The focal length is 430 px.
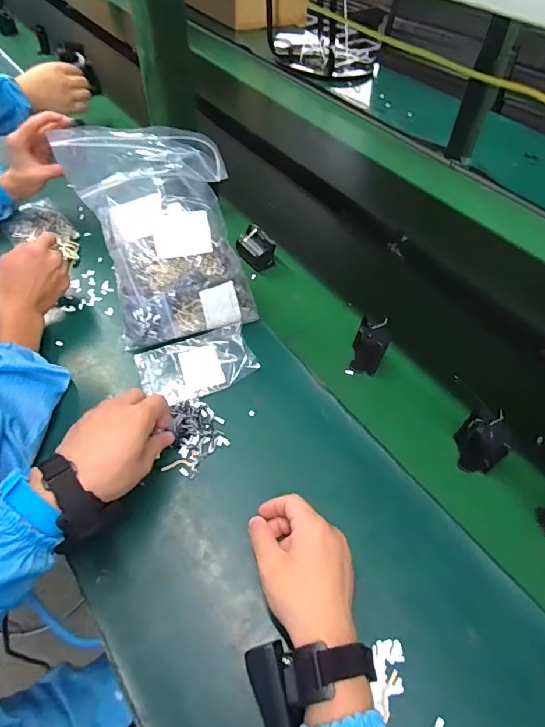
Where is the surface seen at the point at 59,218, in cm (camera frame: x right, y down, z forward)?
(-36.5, -25.0, 75.0)

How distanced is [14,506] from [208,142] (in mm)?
427

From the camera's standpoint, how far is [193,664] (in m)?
0.404

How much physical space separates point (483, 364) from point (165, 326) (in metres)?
0.501

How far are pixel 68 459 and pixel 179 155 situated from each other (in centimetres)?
33.0

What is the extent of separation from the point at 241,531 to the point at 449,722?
238 mm

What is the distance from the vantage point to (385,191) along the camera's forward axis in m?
1.278

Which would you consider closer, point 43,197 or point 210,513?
point 210,513

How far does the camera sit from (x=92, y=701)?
498 millimetres

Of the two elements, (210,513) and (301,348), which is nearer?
(210,513)

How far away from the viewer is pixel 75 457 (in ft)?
1.294

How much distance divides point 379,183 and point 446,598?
1170 millimetres

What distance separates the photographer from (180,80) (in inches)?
18.43

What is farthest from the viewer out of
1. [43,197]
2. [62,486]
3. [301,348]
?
[43,197]

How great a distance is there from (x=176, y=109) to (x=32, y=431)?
0.396 m

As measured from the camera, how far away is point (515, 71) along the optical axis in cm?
103.8

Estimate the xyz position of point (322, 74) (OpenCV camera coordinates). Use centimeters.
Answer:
(14.8, -85.1, 123.6)

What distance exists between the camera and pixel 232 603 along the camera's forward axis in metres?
0.428

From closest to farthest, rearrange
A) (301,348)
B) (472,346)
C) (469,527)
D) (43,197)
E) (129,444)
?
(129,444) → (469,527) → (301,348) → (472,346) → (43,197)

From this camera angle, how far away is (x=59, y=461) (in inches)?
15.27

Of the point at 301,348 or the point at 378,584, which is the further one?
the point at 301,348

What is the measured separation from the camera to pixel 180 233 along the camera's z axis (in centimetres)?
54.4

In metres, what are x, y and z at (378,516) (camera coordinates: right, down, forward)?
(0.112, 0.160, 0.456)
